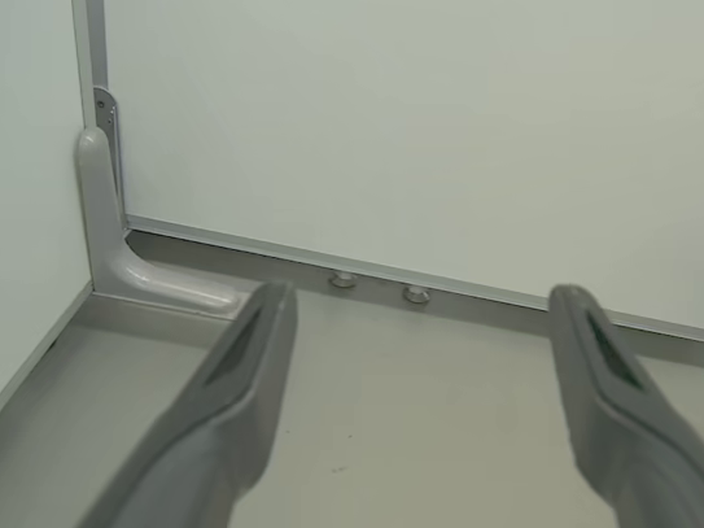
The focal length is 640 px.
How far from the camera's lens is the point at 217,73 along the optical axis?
27.82 inches

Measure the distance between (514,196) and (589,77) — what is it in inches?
5.99

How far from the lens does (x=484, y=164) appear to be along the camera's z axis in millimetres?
720

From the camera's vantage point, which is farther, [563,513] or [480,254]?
[480,254]

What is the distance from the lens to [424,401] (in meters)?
0.661

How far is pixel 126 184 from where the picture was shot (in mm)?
792

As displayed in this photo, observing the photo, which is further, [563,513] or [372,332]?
[372,332]

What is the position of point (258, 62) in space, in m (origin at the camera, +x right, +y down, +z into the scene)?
(-0.095, -0.209, 0.692)

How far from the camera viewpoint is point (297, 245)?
32.07 inches

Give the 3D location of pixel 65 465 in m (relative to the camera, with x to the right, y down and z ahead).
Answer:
(-0.234, 0.165, 0.528)

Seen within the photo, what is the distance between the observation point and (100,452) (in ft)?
1.797

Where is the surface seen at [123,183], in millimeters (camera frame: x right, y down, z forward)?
(-265, -93, 778)

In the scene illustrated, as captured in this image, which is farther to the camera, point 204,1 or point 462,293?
point 462,293

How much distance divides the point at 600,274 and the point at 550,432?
22.7 centimetres

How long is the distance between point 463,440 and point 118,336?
0.363 metres

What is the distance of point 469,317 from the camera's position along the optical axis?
0.795 metres

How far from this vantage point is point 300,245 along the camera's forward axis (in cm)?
81.4

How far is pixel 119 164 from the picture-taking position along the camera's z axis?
2.466 feet

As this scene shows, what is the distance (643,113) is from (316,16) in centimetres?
35.1

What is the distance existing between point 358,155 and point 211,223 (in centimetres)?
20.9

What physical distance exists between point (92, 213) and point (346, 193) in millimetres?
274
